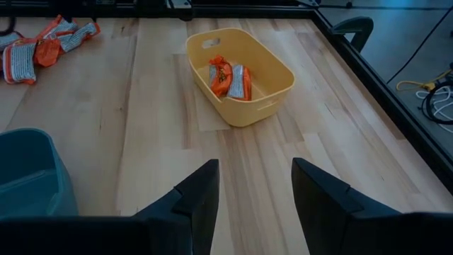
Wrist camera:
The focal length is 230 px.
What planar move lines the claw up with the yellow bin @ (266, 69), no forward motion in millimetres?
46 millimeters right, 17 millimeters up
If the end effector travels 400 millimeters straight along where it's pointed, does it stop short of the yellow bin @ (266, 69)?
Nope
